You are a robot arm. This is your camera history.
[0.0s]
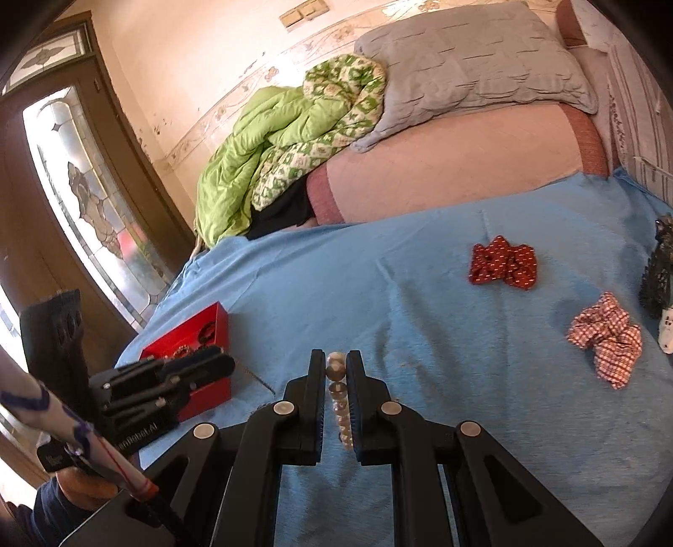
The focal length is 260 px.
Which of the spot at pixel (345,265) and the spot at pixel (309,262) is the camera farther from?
the spot at pixel (309,262)

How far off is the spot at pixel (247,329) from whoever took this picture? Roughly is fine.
about 0.43 metres

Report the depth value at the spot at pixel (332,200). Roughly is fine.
about 0.63 metres

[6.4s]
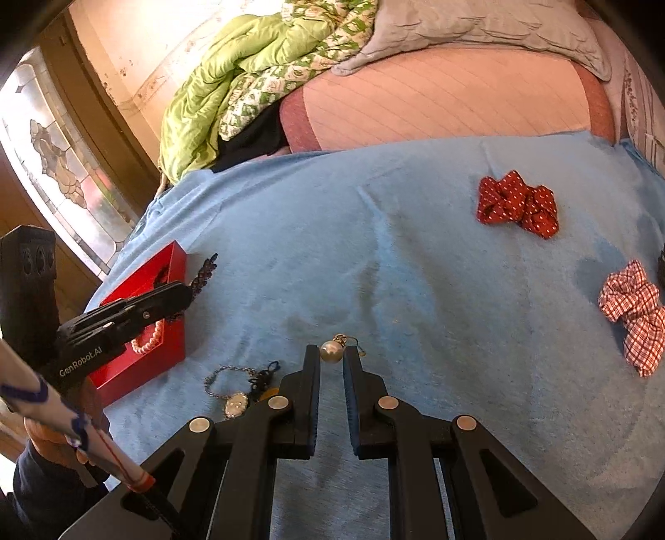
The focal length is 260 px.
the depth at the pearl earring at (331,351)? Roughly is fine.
about 0.12 metres

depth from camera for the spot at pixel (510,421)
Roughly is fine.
about 0.11 metres

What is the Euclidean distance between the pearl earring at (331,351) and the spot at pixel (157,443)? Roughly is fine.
about 0.23 metres

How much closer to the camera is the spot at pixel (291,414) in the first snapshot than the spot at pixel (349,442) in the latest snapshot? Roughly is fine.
0.07 metres

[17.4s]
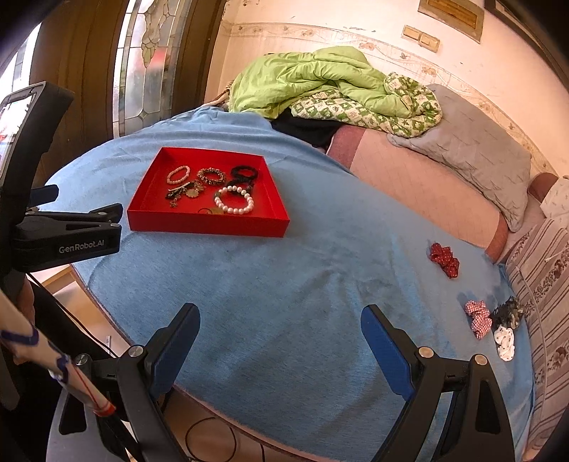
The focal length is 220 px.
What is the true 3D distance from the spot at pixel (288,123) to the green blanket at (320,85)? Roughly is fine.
about 0.21 metres

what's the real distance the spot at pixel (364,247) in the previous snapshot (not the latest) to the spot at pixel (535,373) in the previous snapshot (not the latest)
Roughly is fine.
about 0.20 metres

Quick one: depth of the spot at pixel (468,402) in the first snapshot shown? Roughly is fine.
about 0.18 metres

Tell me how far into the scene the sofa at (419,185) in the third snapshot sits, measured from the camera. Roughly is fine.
about 0.61 metres

